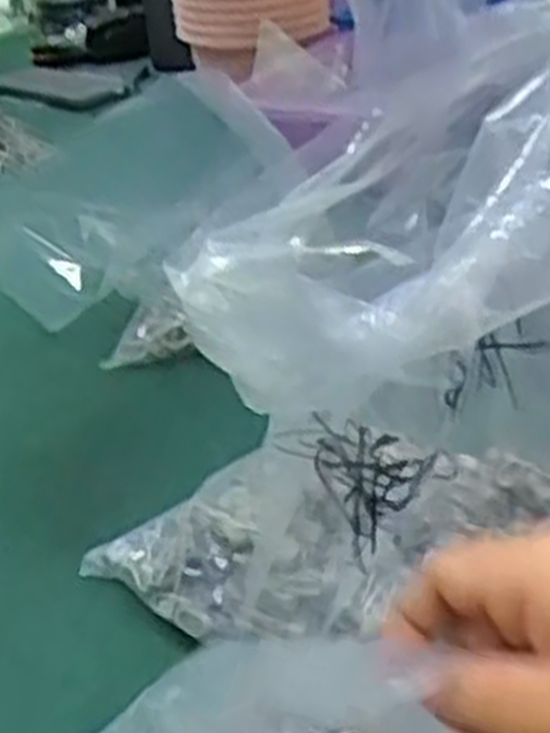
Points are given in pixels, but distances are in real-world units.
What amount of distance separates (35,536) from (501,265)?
337mm

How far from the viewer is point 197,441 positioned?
2.100ft

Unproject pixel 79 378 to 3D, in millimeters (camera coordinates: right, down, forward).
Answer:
(-123, 9, 745)

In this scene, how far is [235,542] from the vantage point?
0.49 metres

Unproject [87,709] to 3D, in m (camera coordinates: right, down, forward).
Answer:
(-0.076, 0.140, 0.464)

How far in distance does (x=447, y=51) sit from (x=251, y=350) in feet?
2.55

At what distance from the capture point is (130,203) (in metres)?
0.74

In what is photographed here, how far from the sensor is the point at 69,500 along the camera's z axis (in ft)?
2.06

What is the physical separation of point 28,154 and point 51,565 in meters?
0.66

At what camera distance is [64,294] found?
69.1 centimetres

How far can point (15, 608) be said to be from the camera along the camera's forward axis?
21.44 inches

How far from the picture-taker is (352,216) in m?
0.53

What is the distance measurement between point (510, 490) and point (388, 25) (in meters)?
0.69

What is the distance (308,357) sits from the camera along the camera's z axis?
380 mm

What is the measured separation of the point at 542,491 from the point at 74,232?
38.4cm

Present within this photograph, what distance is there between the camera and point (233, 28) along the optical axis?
115.7 cm

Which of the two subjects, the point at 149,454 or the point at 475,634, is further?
the point at 149,454

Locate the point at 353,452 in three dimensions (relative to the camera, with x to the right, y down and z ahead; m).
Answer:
(0.029, 0.032, 0.416)

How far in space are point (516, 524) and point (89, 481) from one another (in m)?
0.25
